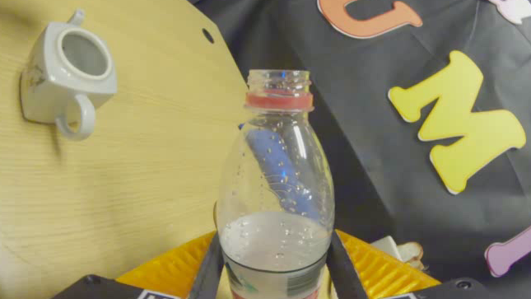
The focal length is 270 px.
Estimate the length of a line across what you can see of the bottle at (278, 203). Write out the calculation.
Real span ≈ 5.7 cm
Opposite edges: (217, 203), (333, 203)
Span in pixels = 333 - 217 = 116 px
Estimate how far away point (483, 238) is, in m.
0.505
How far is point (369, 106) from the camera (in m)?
0.741
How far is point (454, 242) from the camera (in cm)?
54.6
